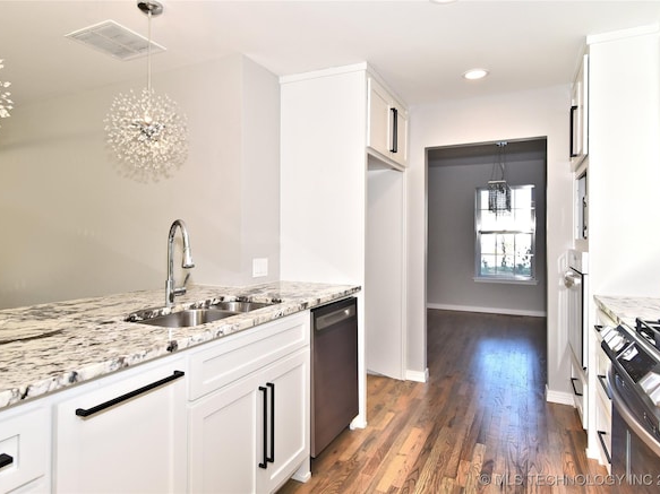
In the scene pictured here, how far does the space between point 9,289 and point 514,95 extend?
183 inches

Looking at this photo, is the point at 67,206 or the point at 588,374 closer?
the point at 588,374

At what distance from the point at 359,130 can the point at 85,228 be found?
2.30 m

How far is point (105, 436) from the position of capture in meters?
1.16

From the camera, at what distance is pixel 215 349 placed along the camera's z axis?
1.55 meters

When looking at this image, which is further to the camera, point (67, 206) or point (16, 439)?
point (67, 206)

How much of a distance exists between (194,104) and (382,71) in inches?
51.4

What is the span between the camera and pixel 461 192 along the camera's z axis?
23.2ft

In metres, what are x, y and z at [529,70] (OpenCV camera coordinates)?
(1.36, -1.21, 2.88)

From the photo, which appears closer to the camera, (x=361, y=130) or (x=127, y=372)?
(x=127, y=372)

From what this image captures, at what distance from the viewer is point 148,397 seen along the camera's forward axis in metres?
1.29

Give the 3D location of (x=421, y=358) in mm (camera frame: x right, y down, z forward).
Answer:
(801, 979, 3673)

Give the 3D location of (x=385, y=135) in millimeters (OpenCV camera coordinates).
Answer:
(409, -827, 3102)

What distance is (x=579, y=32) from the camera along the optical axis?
2.33 metres

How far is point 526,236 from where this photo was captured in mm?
6747

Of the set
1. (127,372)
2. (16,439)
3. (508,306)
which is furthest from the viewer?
(508,306)

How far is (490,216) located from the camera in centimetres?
694

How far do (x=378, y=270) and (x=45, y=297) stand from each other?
2.87 meters

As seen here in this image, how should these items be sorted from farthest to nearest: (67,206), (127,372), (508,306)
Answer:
(508,306), (67,206), (127,372)

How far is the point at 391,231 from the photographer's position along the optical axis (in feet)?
12.1

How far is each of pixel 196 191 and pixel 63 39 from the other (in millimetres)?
1136

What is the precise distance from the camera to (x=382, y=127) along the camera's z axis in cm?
304

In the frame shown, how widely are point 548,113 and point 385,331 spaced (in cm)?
218
